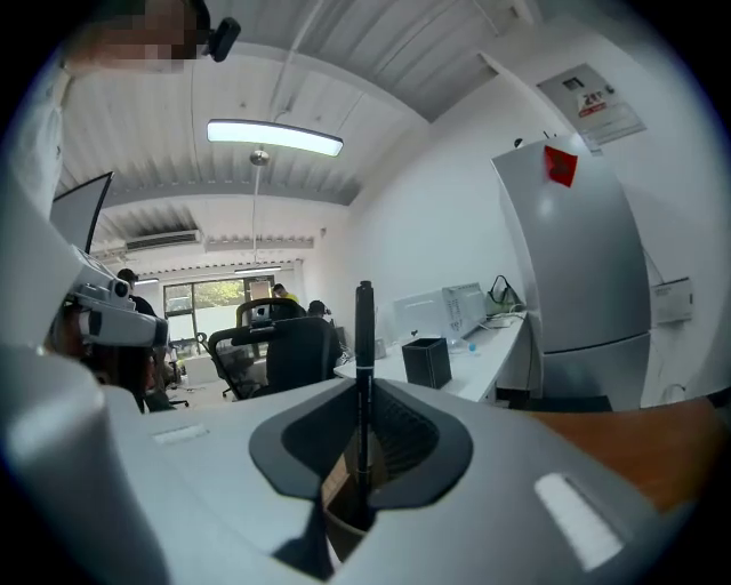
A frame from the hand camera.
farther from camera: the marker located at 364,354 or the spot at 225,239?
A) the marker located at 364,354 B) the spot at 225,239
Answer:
B
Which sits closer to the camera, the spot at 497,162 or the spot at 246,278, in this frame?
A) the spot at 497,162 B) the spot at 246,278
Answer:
A
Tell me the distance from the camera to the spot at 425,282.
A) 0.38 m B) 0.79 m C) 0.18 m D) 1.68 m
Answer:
D
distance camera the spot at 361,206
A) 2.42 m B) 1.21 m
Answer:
A
